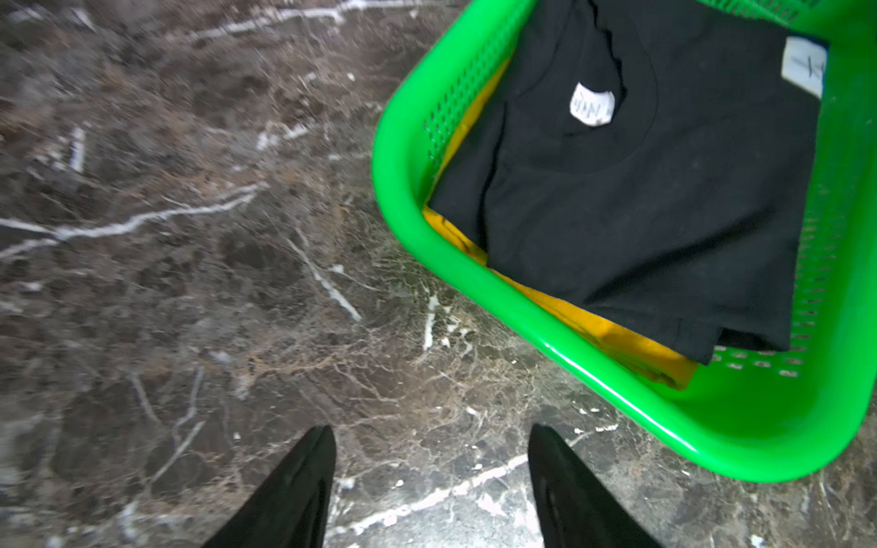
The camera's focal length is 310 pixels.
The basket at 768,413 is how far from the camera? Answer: 15.6 centimetres
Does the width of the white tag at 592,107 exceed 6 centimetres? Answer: No
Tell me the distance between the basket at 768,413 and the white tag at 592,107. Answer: 19.3 centimetres
